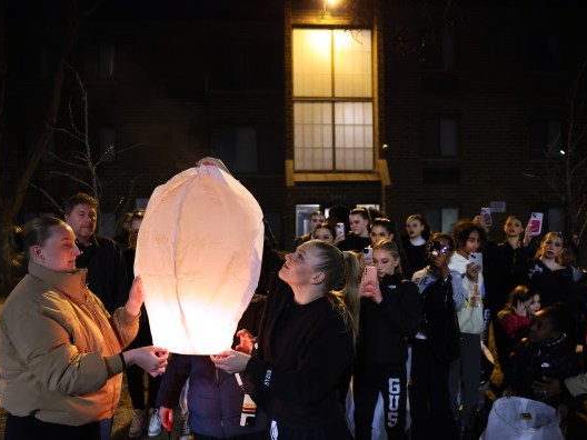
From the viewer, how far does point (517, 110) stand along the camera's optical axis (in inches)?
831

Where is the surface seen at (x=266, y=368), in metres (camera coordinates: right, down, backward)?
(-0.13, 0.70, -2.87)

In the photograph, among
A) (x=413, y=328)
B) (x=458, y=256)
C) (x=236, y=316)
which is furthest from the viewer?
(x=458, y=256)

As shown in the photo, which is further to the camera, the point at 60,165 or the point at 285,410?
the point at 60,165

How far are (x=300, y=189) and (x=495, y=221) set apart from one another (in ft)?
22.3

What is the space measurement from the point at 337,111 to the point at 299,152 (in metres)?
1.82

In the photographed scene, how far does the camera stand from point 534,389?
4.74m

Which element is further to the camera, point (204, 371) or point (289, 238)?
point (289, 238)

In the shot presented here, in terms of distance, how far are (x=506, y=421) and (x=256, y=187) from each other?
57.8 ft

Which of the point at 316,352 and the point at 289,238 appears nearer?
the point at 316,352

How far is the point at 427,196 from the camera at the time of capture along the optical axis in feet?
68.7

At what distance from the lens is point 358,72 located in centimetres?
2000

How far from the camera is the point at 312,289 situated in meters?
3.06

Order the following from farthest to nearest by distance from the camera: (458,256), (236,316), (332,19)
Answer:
(332,19) → (458,256) → (236,316)

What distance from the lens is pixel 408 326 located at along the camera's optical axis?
4.57 m

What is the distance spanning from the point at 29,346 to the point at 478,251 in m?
5.04

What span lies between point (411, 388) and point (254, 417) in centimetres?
235

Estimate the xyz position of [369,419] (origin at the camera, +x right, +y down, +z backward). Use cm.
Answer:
(58, 151, -464)

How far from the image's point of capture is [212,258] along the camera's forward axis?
2572 millimetres

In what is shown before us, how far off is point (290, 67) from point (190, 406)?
17279 millimetres

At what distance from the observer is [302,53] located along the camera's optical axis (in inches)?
777

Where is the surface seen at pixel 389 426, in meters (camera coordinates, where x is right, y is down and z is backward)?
(0.73, 1.57, -4.65)

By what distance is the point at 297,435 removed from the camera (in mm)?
3014
